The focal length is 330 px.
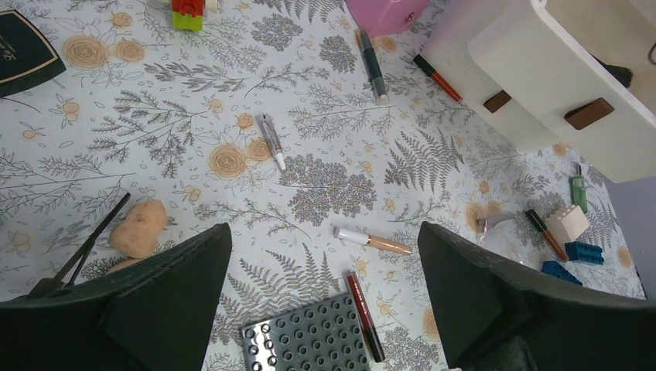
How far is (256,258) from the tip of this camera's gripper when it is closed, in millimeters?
230

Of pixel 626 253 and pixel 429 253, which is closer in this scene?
pixel 429 253

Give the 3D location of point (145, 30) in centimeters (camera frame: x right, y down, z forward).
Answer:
(-21.0, -18.1, 37.6)

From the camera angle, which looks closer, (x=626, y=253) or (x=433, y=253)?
(x=433, y=253)

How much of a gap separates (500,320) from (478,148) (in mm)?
515

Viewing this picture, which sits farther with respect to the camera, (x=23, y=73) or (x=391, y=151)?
(x=391, y=151)

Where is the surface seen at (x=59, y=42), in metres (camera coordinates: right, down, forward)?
(-0.277, -0.151, 0.338)

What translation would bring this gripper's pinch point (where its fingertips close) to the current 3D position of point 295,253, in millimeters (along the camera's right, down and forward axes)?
(-37, 55, 228)

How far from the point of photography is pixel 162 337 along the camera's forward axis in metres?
0.089

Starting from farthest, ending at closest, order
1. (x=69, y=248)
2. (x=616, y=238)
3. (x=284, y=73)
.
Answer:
(x=616, y=238) → (x=284, y=73) → (x=69, y=248)

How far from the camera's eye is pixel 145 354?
3.19 inches

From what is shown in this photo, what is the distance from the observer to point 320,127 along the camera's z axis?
0.434m

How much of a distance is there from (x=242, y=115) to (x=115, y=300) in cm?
34.9

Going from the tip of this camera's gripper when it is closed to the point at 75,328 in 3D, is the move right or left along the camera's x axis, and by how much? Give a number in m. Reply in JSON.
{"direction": "left", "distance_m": 0.043}

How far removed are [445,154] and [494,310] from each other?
0.458 m

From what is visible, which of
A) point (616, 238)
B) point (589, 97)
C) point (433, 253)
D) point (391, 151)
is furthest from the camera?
point (616, 238)

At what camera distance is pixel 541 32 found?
11.96 inches

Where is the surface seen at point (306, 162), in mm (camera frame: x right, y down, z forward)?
(-28, -33, 413)

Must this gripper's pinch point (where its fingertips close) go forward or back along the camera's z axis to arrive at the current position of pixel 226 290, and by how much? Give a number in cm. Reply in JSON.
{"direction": "forward", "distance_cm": 18.9}

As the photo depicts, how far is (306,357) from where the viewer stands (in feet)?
1.127

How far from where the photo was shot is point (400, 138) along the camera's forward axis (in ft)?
1.581

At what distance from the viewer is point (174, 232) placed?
33.4 centimetres

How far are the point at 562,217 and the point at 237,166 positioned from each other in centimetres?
51.2

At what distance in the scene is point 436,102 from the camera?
53.2 centimetres

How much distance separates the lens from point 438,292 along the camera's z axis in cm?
12.4

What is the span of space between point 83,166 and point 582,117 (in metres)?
0.505

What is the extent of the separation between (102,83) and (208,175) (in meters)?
0.143
